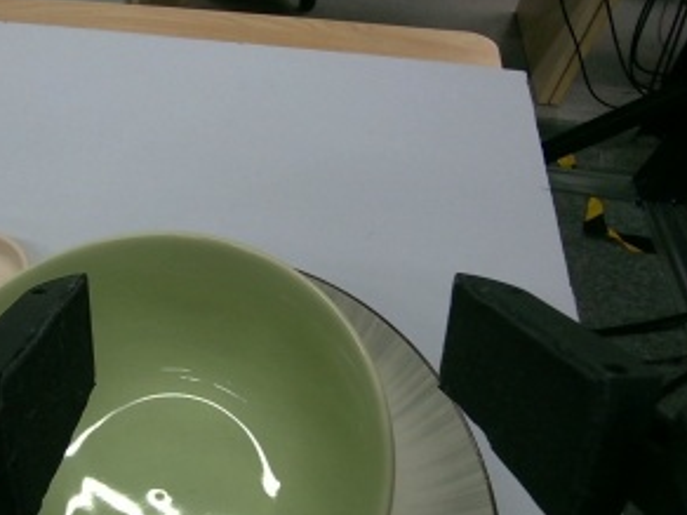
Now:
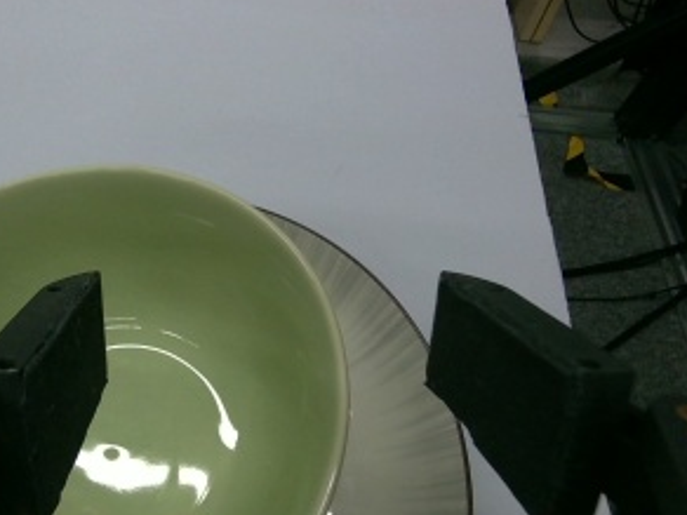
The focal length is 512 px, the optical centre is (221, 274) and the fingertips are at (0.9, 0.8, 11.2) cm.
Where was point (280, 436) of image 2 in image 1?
[322, 489]
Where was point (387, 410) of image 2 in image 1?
[423, 465]
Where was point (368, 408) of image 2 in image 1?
[405, 462]
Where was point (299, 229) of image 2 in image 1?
[338, 292]
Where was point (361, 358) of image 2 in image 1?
[396, 415]
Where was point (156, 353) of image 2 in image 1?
[199, 403]
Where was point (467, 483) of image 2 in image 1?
out of view
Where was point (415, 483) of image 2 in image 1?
out of view
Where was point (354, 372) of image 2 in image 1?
[395, 423]
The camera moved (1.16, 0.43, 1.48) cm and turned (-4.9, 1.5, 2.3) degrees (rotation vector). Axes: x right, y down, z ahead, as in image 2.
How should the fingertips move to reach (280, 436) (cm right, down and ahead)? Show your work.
Match in image 1: (322, 489)
Lens distortion: small
With the camera's turn undone = (322, 489) rotated by (4.9, -1.5, -2.3) degrees = (313, 435)
Shift in x = 313 - 280 = 33 px
Pixels from centre = 313 - 221 = 92 px
Depth = (focal length * move right - pixels from centre * move ahead) / shift = (512 * 1.16 - 92 * 1.48) / 33 = (593.92 - 136.16) / 33 = 457.76 / 33 = 13.9 cm
Right of the camera = (x - centre x) * depth / focal length = (280 - 221) * 13.9 / 512 = 1.6 cm
Down from the camera = (y - centre y) * depth / focal length = (436 - 274) * 13.9 / 512 = 4.4 cm
Offset = (right, down, depth) - fingertips = (1.6, 4.4, 13.9) - (0.9, 0.8, 11.2) = (0.7, 3.6, 2.7) cm
Between the fingers? no
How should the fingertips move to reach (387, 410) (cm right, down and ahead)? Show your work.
Match in image 1: (423, 465)
Lens distortion: small, but the shift is too small to rely on once the turn is undone
Estimated depth ~ 15.5 cm
Right of the camera = (x - centre x) * depth / focal length = (387 - 221) * 15.5 / 512 = 5.0 cm
Down from the camera = (y - centre y) * depth / focal length = (410 - 274) * 15.5 / 512 = 4.1 cm
Offset = (right, down, depth) - fingertips = (5.0, 4.1, 15.5) - (0.9, 0.8, 11.2) = (4.1, 3.3, 4.3) cm
Between the fingers? no
